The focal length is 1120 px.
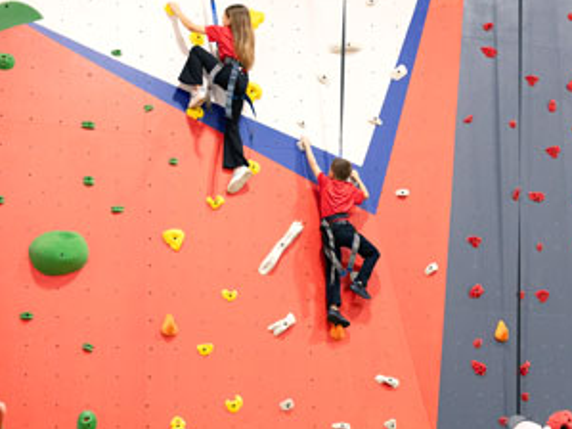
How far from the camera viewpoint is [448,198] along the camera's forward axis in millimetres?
7250

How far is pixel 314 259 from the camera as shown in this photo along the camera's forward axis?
6.85 metres

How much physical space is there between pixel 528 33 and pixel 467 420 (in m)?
2.66

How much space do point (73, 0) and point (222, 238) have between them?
5.24ft

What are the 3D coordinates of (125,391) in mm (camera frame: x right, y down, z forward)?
(-886, 987, 6342)

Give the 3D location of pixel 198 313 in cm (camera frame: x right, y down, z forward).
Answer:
(-50, 57, 657)

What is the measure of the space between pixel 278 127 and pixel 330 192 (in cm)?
53

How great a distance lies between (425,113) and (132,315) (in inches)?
91.4

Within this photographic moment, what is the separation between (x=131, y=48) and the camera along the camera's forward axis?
6722 millimetres

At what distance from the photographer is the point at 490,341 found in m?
7.12

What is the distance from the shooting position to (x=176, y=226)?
6.62 m

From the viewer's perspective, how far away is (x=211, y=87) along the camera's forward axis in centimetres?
674

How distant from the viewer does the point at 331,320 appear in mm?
6767

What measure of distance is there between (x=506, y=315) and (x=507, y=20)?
6.63 ft

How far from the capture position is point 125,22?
6.74m

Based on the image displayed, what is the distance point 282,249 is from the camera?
678 cm

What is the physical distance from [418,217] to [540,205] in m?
0.87

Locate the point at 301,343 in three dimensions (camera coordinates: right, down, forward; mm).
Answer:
(93, 774, 6714)
